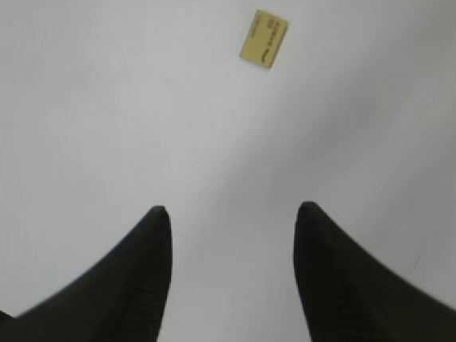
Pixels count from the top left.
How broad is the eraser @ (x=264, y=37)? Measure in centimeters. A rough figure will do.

2 cm

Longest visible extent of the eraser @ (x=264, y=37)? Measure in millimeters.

32 mm

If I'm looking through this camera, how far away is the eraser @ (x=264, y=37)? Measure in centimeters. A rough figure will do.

25 cm

